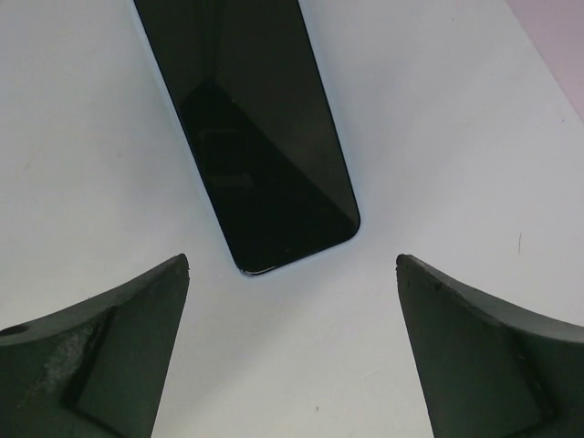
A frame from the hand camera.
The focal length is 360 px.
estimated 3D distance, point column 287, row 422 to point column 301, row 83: 19 centimeters
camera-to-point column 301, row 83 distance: 17 centimeters
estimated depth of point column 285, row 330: 20 centimeters
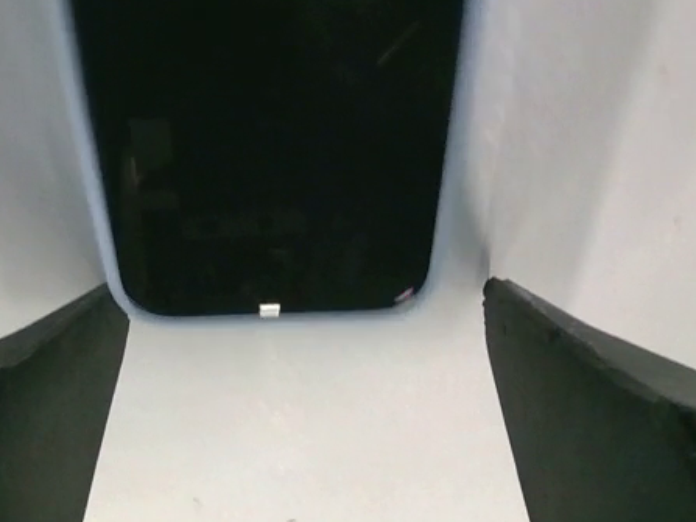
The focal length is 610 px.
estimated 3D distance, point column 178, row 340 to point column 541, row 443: 9 centimeters
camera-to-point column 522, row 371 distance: 13 centimeters
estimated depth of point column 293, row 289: 16 centimeters
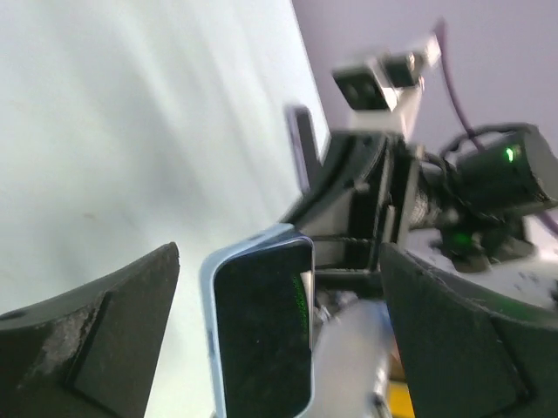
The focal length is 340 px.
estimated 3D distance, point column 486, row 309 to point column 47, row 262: 26 centimeters
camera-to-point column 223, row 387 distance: 21 centimeters
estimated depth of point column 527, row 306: 8 centimeters
